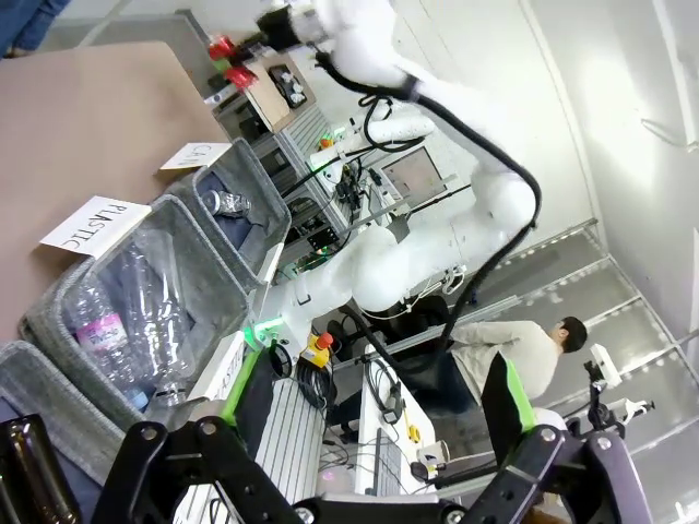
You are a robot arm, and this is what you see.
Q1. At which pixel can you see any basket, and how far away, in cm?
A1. (261, 206), 84.8 cm

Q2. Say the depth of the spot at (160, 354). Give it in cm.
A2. 49.4 cm

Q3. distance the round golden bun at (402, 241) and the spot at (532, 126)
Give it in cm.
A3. This image doesn't seem to have a round golden bun in it.

